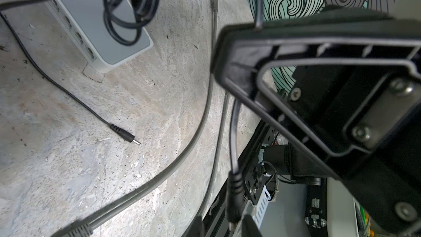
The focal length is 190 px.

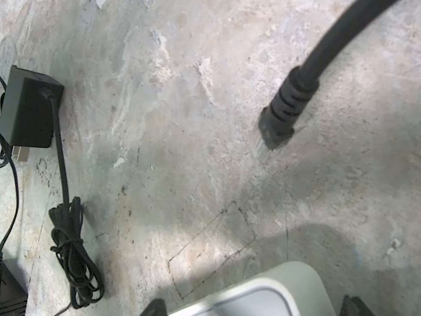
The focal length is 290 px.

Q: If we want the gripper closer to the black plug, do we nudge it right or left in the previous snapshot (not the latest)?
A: left
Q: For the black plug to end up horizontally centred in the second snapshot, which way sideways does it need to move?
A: left
